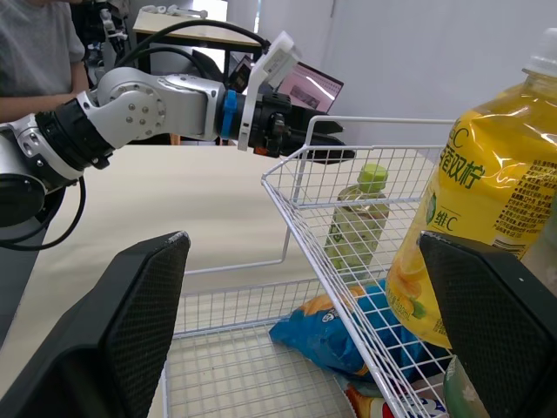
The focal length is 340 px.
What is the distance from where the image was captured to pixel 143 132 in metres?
0.313

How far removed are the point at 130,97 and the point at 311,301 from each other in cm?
23.5

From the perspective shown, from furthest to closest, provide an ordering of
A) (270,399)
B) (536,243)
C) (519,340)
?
1. (270,399)
2. (536,243)
3. (519,340)

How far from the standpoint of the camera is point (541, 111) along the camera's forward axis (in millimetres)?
133

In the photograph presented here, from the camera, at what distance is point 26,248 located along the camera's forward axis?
0.378 m

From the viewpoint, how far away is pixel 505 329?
0.066 metres

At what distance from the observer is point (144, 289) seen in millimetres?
69

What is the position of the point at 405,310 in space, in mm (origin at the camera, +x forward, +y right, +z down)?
(184, 67, 54)

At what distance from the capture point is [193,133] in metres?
0.334

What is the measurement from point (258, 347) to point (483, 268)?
0.950 feet

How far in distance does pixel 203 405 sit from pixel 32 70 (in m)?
1.181

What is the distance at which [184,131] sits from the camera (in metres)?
0.331

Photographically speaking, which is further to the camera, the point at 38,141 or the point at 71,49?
the point at 71,49

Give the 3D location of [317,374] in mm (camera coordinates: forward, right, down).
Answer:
(309, 33, 150)

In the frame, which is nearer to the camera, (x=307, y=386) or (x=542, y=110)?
(x=542, y=110)

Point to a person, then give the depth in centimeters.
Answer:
(34, 43), 102.1 centimeters

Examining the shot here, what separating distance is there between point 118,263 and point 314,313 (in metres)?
0.218

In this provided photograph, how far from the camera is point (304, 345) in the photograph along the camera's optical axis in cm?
27.9
